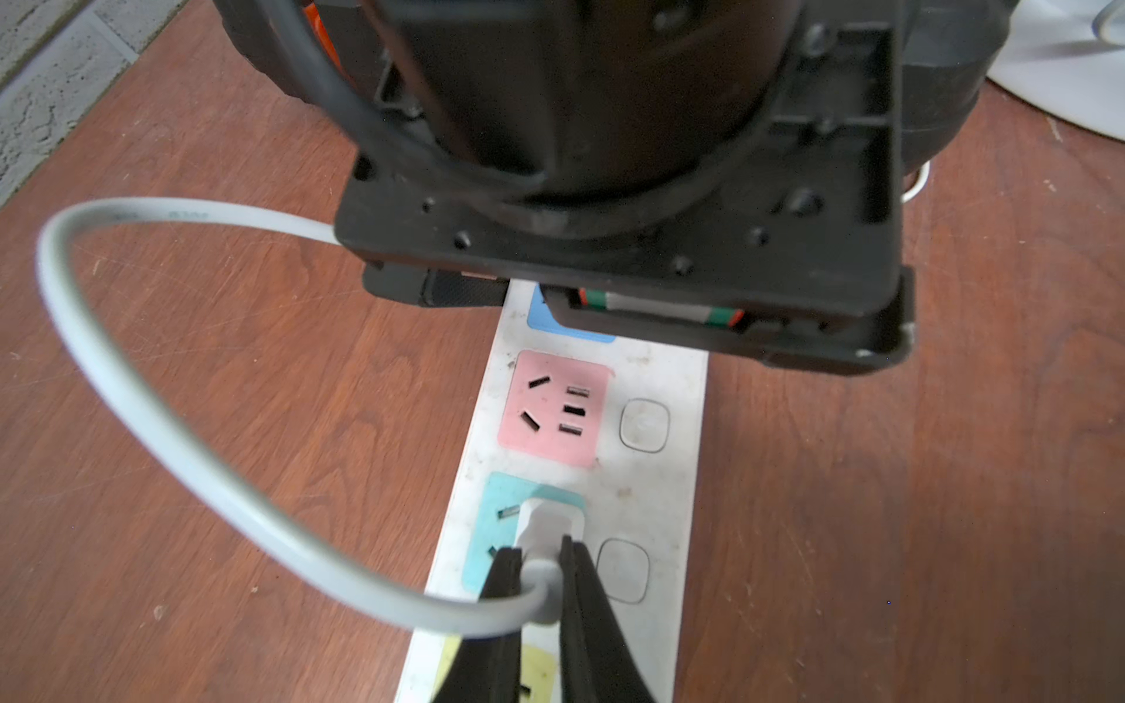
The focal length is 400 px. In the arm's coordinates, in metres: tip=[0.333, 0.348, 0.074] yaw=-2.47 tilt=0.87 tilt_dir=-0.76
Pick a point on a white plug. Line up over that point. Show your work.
White plug: at (541, 552)
Where the gripper would land: (550, 572)
Offset right in the image ≈ 0.000 m
Offset up in the image ≈ 0.004 m
Image right, in the arm's axes = (cos(yaw), sin(yaw)) = (cos(-2.47), sin(-2.47)) = (-0.783, -0.622)
Image up, in the arm's axes = (-sin(yaw), cos(yaw)) = (0.622, -0.783)
Move = offset right * image right + offset up * image up = 0.000 * (-0.783, -0.622) + 0.004 * (0.622, -0.783) = (0.002, -0.003) m
New position = tip + move = (0.333, 0.348) + (0.002, -0.003) = (0.335, 0.345) m
Length of the move = sqrt(0.002^2 + (-0.003)^2) = 0.004 m
Lined up already (within 0.02 m)? 0.004 < 0.02, so yes
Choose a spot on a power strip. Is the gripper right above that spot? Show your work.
Power strip: at (634, 494)
Where the gripper would land: (550, 572)
Offset right in the image ≈ 0.022 m
Offset up in the image ≈ 0.018 m
Image right, in the arm's axes = (cos(yaw), sin(yaw)) = (cos(-2.47), sin(-2.47)) = (-0.783, -0.622)
Image up, in the arm's axes = (-sin(yaw), cos(yaw)) = (0.622, -0.783)
Move = offset right * image right + offset up * image up = 0.022 * (-0.783, -0.622) + 0.018 * (0.622, -0.783) = (-0.006, -0.028) m
New position = tip + move = (0.333, 0.348) + (-0.006, -0.028) = (0.327, 0.320) m
Length of the move = sqrt((-0.006)^2 + (-0.028)^2) = 0.029 m
Lined up (within 0.02 m)? 0.029 >= 0.02, so no
